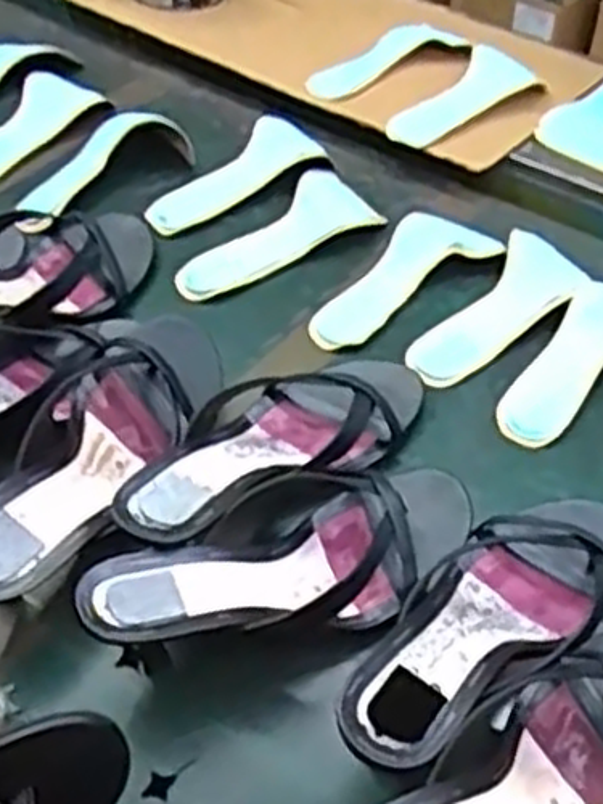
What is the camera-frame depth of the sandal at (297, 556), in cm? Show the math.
Opposite edges: (93, 566), (460, 542)
True size parallel to the image plane ≈ 20.3 cm
Size in the image = √((460 − 93)² + (566 − 542)²) = 368 px
Focal length ≈ 1060 px
Distance from the camera = focal length × true size ÷ size in the image = 1060 × 20.3 ÷ 368 = 58.5 cm
